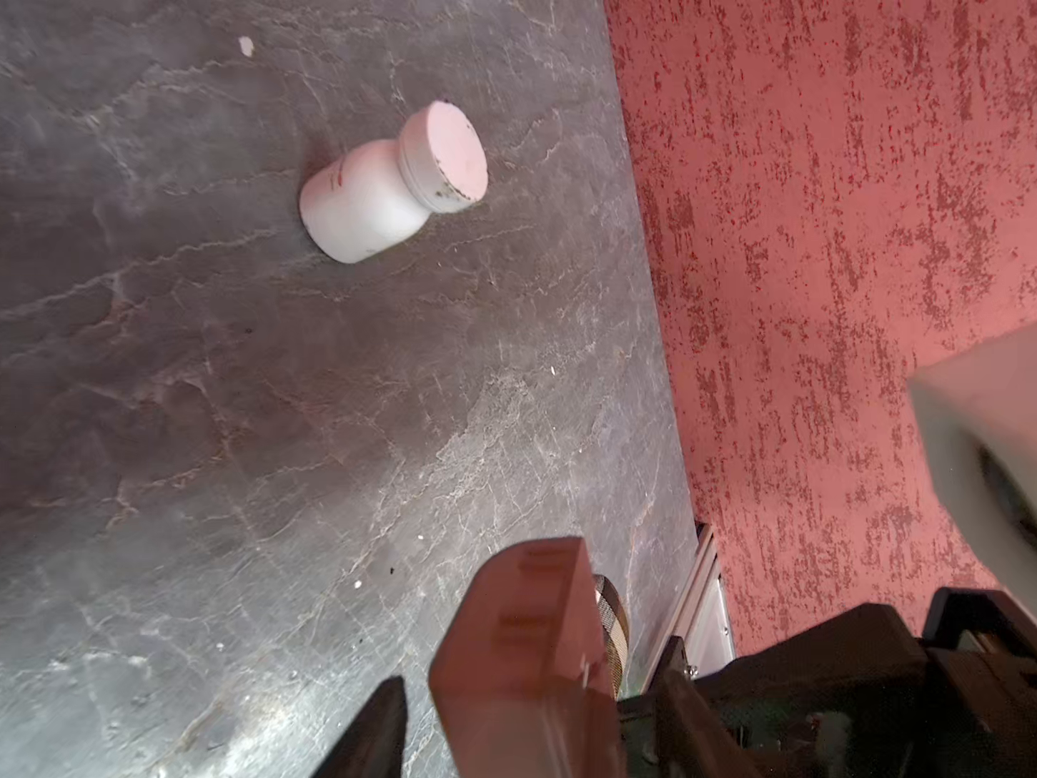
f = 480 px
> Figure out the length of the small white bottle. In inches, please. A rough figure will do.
3 inches.
